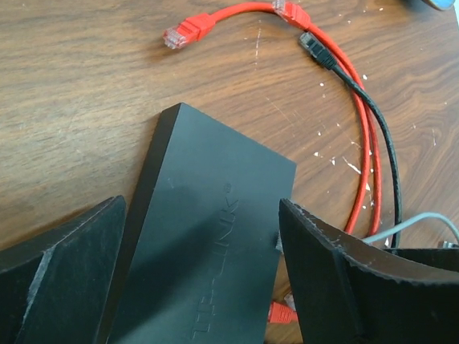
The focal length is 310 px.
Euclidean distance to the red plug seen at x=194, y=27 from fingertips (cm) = 11
